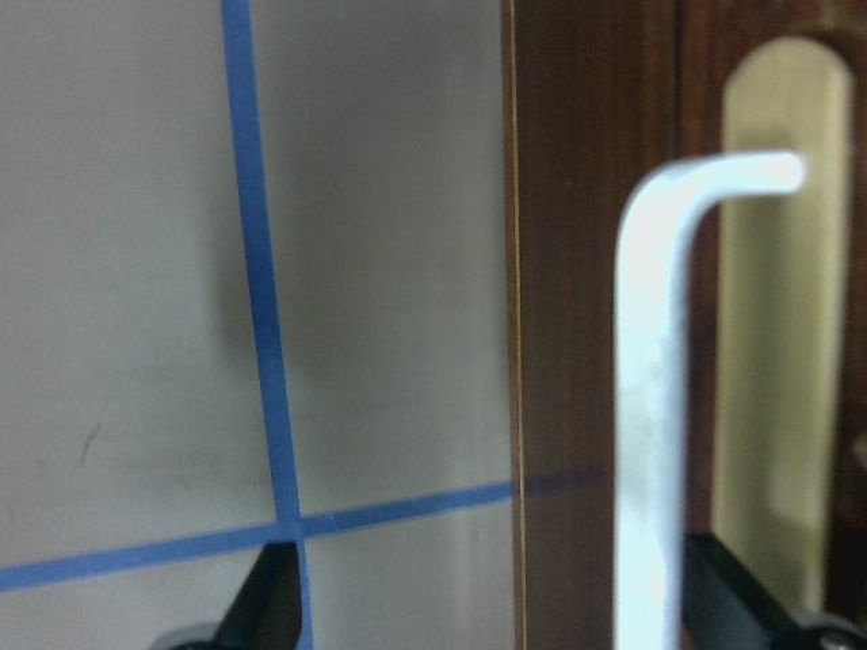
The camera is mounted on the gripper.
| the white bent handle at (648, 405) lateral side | right |
